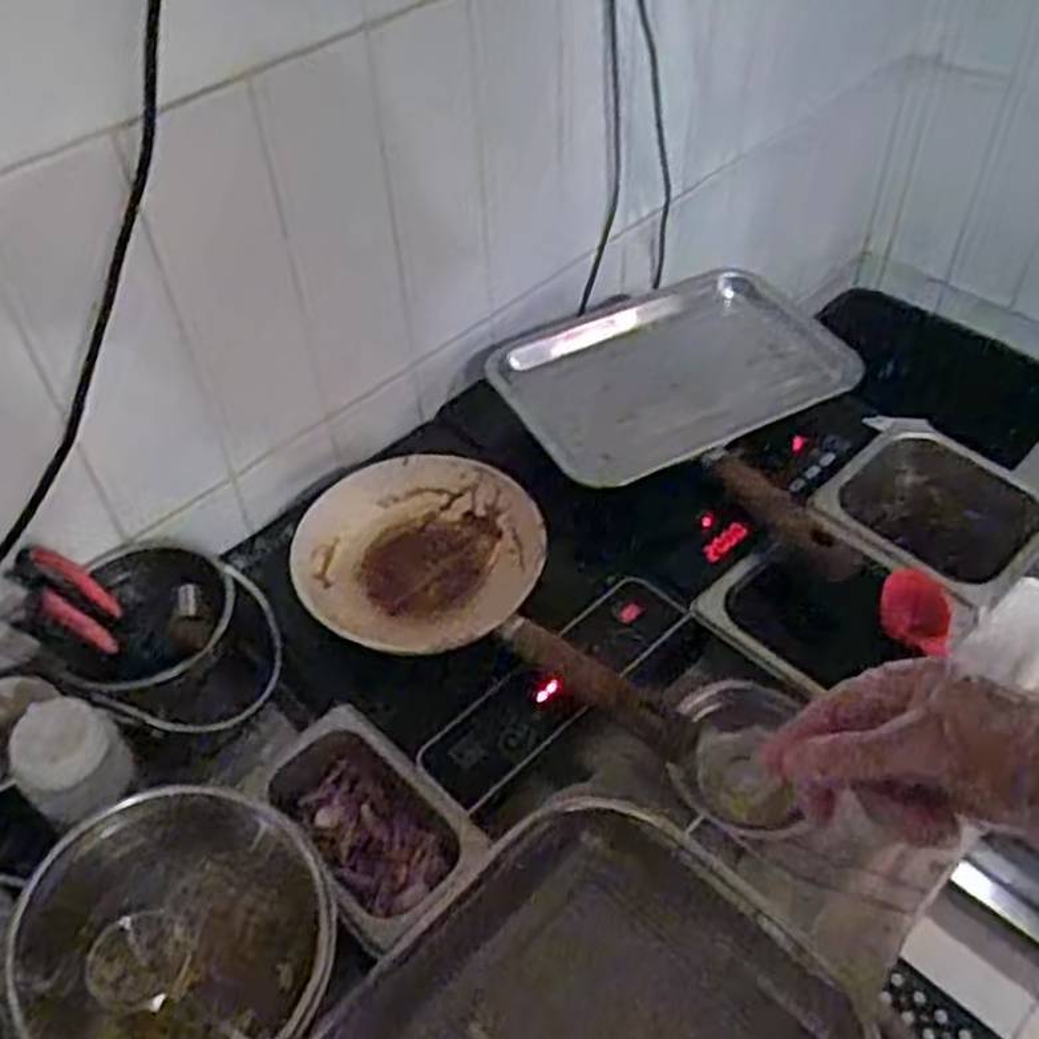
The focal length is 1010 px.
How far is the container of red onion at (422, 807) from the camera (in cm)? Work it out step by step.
Opposite edges: (293, 743), (439, 900)
Actual span ≈ 15.6 cm
Span in the image = √((439 - 293)² + (900 - 743)²) = 214 px
Distance = focal length × actual span / span in the image = 1010 × 15.6 / 214 = 73.6 cm
